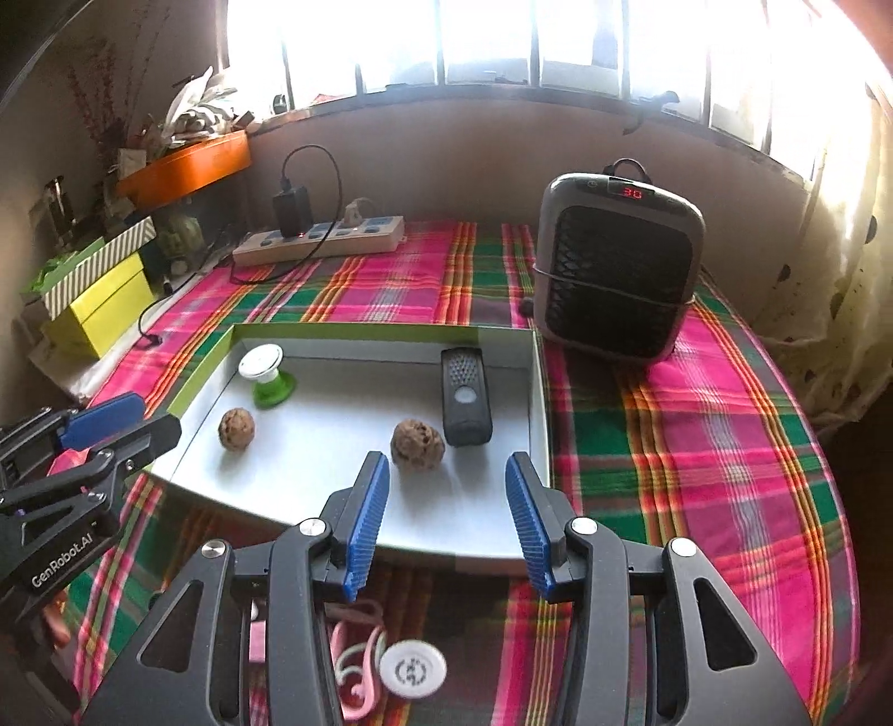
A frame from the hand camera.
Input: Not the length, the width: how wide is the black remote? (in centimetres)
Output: It's about 2.6 centimeters across.
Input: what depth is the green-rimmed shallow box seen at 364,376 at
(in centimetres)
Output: The camera is 24.3 centimeters from the green-rimmed shallow box seen at 364,376.
